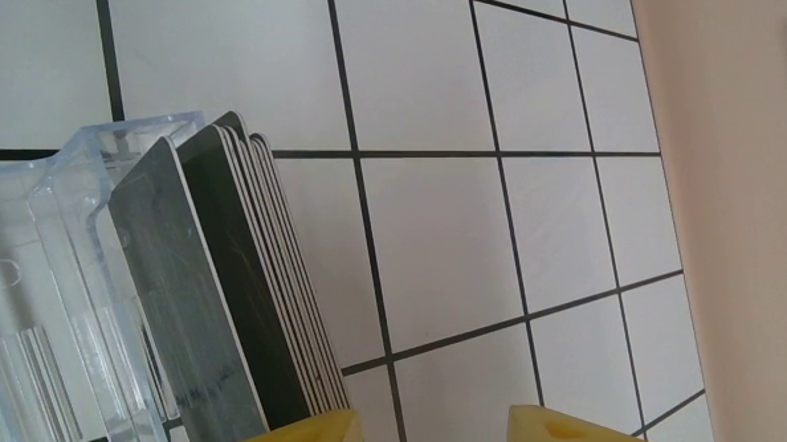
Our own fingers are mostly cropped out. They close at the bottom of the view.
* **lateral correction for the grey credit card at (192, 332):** left
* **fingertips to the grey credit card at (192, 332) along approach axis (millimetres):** 21
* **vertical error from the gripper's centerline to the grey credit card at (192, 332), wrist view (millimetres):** 7 up
